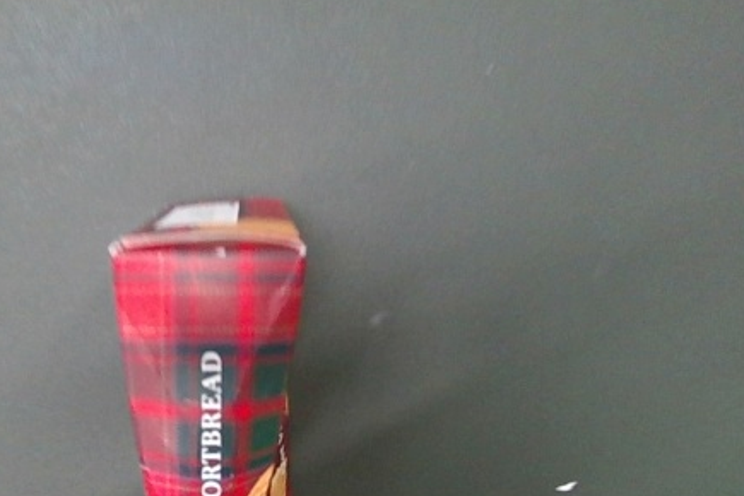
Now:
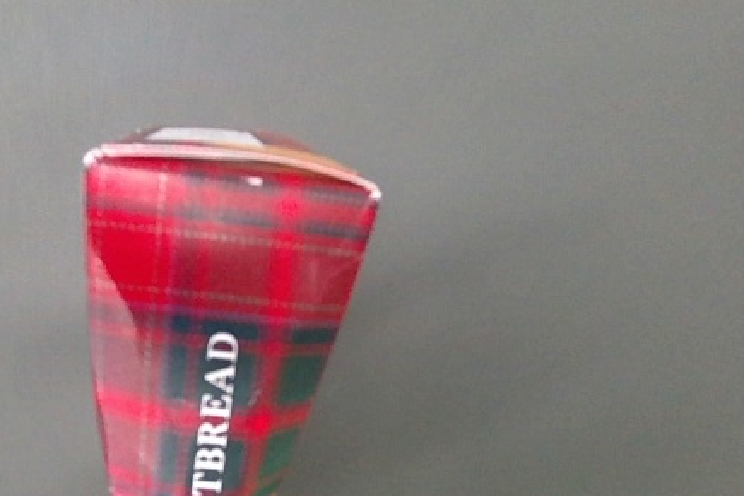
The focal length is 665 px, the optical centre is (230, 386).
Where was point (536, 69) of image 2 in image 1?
out of view
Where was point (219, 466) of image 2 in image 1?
moved
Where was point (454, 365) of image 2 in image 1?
[659, 40]
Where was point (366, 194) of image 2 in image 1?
moved
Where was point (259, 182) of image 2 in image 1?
moved
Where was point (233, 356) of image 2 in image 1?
moved
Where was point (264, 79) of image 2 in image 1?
out of view
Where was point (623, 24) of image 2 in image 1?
out of view
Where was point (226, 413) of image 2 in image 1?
moved
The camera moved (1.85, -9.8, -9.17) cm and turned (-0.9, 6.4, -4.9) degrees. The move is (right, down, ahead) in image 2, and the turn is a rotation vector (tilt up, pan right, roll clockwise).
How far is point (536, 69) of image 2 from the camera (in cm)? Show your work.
Match in image 1: out of view, so can't triangulate
Depth by eye ≈ 28.5 cm
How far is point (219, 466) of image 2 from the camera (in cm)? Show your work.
Match in image 1: it moved, so can't triangulate
Depth by eye ≈ 9.9 cm
